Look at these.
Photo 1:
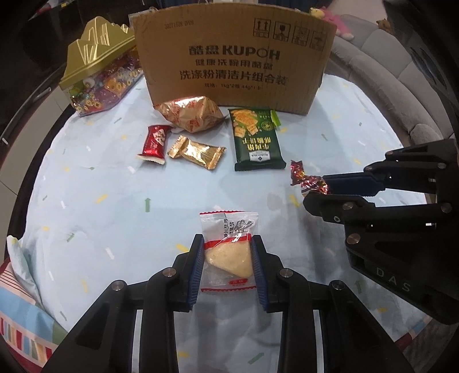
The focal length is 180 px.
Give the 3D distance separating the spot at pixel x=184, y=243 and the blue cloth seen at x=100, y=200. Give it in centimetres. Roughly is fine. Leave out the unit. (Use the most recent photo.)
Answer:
11
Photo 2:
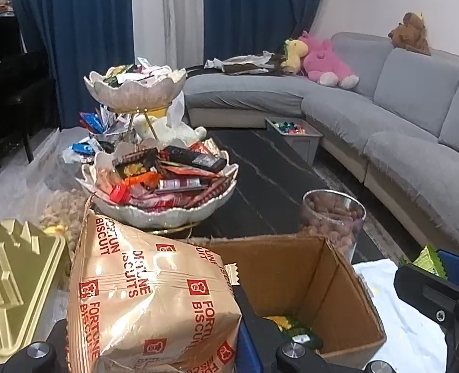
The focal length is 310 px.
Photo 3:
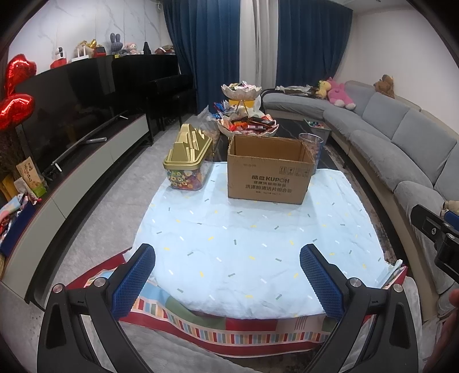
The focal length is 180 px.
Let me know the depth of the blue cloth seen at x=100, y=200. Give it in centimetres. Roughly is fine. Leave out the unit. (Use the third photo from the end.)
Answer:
16
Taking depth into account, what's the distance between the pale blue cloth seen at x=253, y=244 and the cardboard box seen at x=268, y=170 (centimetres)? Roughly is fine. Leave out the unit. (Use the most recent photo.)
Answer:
20
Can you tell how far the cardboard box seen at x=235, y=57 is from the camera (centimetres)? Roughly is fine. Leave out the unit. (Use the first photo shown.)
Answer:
16
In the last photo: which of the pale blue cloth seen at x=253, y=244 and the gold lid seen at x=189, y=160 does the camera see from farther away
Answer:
gold lid
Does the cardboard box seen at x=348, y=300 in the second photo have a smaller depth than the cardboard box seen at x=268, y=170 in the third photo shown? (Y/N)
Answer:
Y.
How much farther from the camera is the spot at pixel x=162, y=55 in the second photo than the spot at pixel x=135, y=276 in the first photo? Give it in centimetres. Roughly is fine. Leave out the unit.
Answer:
219
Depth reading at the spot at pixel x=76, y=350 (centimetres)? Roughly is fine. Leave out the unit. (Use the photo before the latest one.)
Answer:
7
